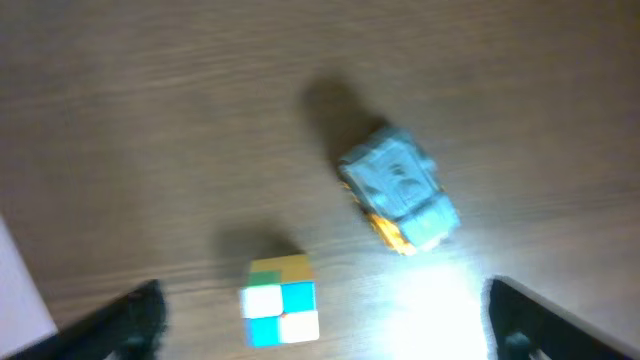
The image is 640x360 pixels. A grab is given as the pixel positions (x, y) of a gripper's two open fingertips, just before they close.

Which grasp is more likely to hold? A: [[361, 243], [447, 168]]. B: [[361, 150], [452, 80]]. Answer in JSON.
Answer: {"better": "A", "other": "finger_hits_object"}

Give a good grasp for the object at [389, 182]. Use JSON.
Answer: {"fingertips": [[357, 217], [438, 164]]}

